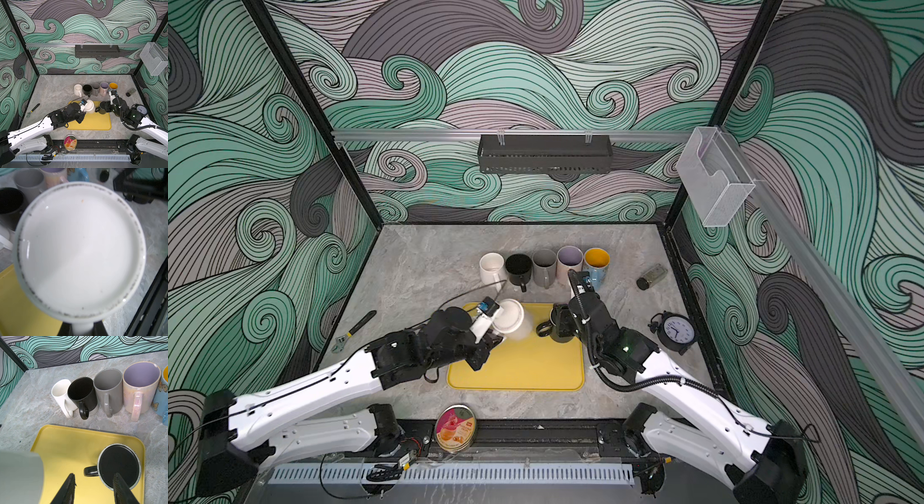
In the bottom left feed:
For the fingertips to be even with the upside-down black mug at (119, 465), the arm must advance 6.8 cm.
Laterally, the upside-down black mug at (119, 465) lies away from the gripper tips by 4.9 cm right.
